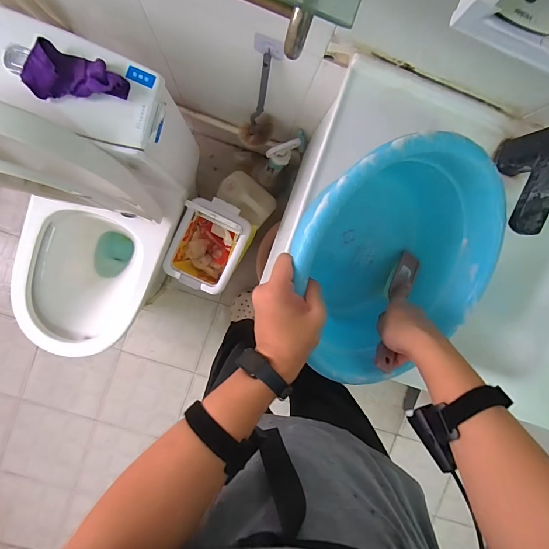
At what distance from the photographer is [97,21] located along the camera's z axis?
77.2 centimetres

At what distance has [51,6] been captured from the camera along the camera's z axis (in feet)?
2.42

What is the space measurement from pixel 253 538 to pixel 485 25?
48.5cm

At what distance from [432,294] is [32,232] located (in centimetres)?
100.7

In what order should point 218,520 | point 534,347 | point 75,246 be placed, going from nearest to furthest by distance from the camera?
1. point 218,520
2. point 534,347
3. point 75,246

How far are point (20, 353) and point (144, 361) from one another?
47.4cm

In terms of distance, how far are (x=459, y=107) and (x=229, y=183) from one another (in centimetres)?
69.2

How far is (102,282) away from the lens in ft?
3.83

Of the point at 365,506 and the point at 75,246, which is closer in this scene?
the point at 365,506

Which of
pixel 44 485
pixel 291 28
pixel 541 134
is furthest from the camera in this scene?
pixel 44 485

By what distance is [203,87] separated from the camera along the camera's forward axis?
0.88 m

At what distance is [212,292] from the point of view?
3.431 feet

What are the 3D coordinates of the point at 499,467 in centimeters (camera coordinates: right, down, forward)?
(19.6, 16.8, 30.0)

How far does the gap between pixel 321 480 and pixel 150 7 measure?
2.586 ft

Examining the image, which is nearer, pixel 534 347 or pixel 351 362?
pixel 351 362

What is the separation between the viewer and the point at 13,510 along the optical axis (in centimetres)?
137.8

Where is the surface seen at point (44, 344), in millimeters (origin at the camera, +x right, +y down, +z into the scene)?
(-643, 197, 963)

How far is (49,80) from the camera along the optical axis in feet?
1.72

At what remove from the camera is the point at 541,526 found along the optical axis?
0.874 feet

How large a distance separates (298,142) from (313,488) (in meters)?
0.80

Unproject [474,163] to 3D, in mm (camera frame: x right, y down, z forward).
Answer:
(243, -135, 418)

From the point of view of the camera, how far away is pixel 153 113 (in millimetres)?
576

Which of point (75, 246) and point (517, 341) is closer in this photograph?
point (517, 341)
